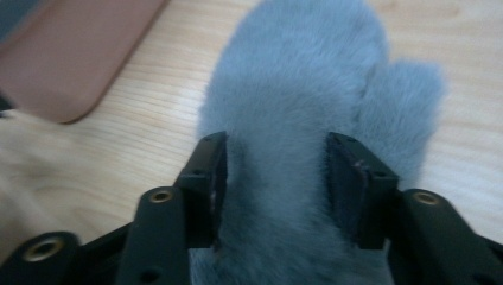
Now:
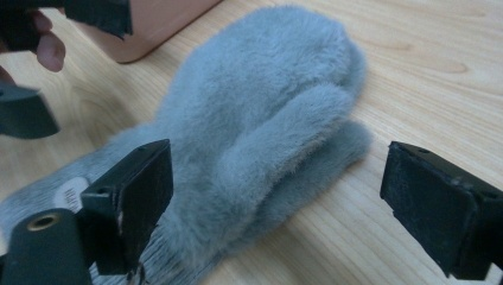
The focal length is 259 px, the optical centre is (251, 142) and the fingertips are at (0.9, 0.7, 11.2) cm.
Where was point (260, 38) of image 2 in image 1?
[295, 36]
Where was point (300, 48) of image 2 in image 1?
[344, 33]
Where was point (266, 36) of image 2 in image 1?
[299, 31]
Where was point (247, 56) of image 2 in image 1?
[296, 63]
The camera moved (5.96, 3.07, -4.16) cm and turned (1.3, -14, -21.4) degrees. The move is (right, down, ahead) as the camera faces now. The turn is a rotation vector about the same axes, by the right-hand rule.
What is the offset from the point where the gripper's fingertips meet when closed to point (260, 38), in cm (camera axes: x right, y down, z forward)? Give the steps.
Same point in image 1: (295, 36)
Lens distortion: small
With the camera's turn undone = (295, 36) rotated by (-1.3, 14, 21.4) degrees = (401, 71)
Disparity in x = 401 - 260 = 141 px
Pixels from centre = 401 - 251 = 150 px
Depth = (focal length * move right - pixels from centre * move ahead) / disparity = (259 * 5.96 - 150 * (-4.16)) / 141 = (1543.64 - (-624)) / 141 = 2167.64 / 141 = 15.4 cm
Right of the camera = (x - centre x) * depth / focal length = (260 - 251) * 15.4 / 259 = 0.5 cm
Down from the camera = (y - centre y) * depth / focal length = (38 - 142) * 15.4 / 259 = -6.2 cm
From the fingertips = (right, down, depth) - fingertips = (0.5, -6.2, 15.4) - (0.9, 0.7, 11.2) = (-0.4, -6.9, 4.2) cm
Would the fingertips close on that exact spot? no
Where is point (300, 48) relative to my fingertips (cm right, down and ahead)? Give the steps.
Same point in image 1: (344, 33)
Lens distortion: small
With the camera's turn undone = (344, 33) rotated by (-1.3, 14, 21.4) degrees = (461, 84)
Disparity in x = 461 - 300 = 161 px
Pixels from centre = 461 - 251 = 210 px
Depth = (focal length * move right - pixels from centre * move ahead) / disparity = (259 * 5.96 - 210 * (-4.16)) / 161 = (1543.64 - (-873.6)) / 161 = 2417.24 / 161 = 15.0 cm
Right of the camera = (x - centre x) * depth / focal length = (300 - 251) * 15.0 / 259 = 2.8 cm
Down from the camera = (y - centre y) * depth / focal length = (48 - 142) * 15.0 / 259 = -5.4 cm
From the fingertips = (right, down, depth) - fingertips = (2.8, -5.4, 15.0) - (0.9, 0.7, 11.2) = (1.9, -6.1, 3.8) cm
Would the fingertips close on that exact spot? no
